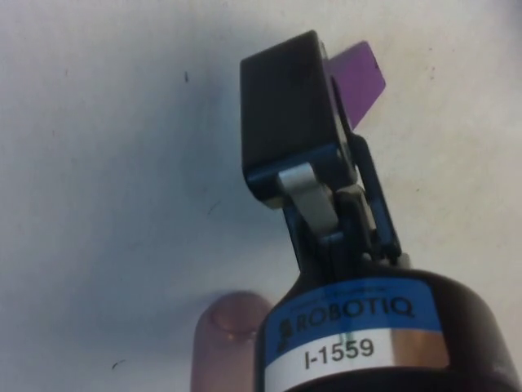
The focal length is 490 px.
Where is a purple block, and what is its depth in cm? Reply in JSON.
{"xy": [354, 69], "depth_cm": 24.5}
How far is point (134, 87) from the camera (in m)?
0.26
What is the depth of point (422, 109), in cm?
27.4
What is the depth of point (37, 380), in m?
0.41
